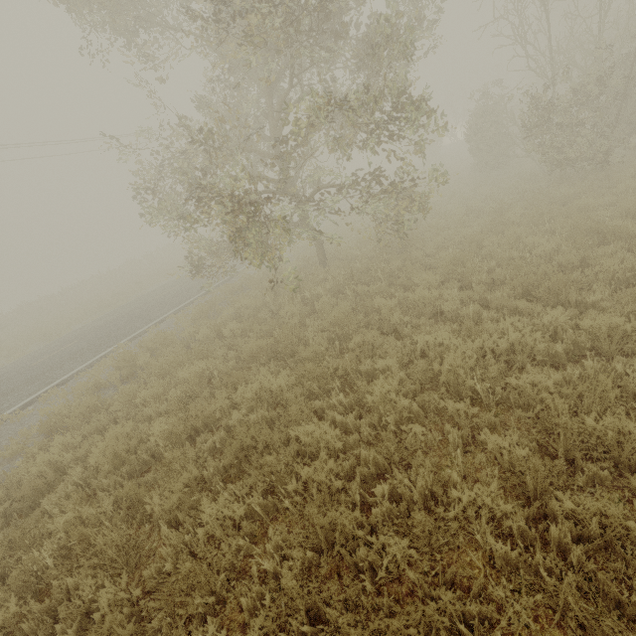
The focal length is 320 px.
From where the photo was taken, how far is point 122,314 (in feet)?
51.8

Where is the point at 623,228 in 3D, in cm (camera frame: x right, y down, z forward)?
(648, -191, 674)

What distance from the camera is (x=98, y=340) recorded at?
12875 mm

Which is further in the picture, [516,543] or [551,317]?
[551,317]

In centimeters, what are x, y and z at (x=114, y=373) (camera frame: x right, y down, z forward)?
(-554, 150, 866)

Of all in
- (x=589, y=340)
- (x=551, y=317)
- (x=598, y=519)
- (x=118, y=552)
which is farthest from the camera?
(x=551, y=317)

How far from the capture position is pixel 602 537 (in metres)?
2.85

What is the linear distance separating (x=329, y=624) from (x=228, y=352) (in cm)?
654

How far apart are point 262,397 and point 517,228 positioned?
8964 millimetres

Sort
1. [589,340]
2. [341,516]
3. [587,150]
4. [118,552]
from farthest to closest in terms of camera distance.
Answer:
[587,150] > [589,340] > [118,552] > [341,516]

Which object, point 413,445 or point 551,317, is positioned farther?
point 551,317

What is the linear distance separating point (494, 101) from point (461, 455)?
67.9ft

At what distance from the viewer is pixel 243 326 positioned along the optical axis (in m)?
8.96

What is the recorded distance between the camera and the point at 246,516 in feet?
13.3

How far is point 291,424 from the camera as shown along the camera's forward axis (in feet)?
16.3

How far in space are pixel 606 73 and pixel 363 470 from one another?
48.3 ft

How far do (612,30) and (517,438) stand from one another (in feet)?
86.5

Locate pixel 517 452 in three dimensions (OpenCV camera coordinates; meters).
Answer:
(2.11, 1.43, 3.37)

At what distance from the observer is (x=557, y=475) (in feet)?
10.6

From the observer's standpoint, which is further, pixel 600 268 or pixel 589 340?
pixel 600 268

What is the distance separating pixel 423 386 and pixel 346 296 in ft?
14.1

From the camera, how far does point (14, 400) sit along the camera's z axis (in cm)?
975

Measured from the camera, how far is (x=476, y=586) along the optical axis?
266 centimetres
